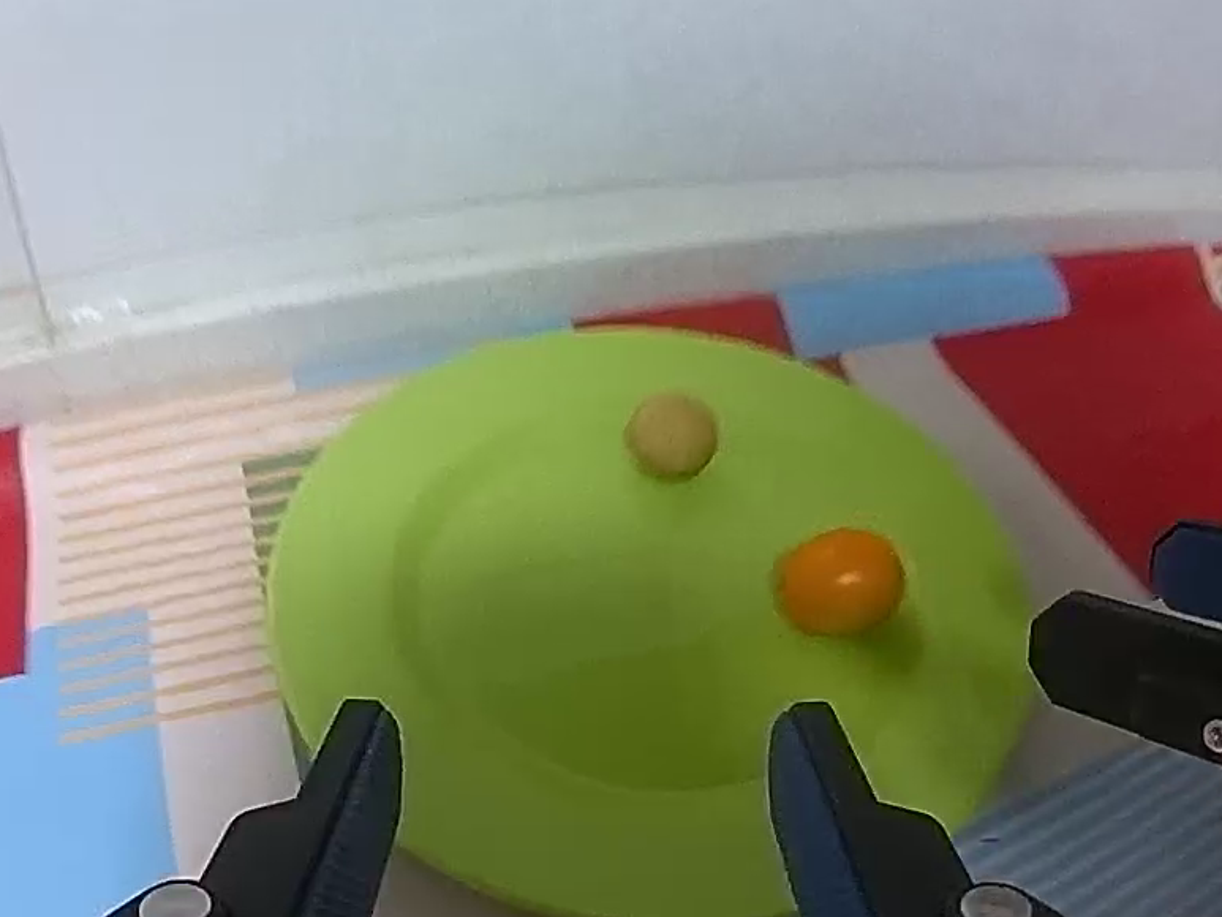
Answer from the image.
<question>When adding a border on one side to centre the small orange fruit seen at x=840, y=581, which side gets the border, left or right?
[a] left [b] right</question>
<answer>b</answer>
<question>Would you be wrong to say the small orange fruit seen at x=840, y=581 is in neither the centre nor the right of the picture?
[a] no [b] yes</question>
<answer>b</answer>
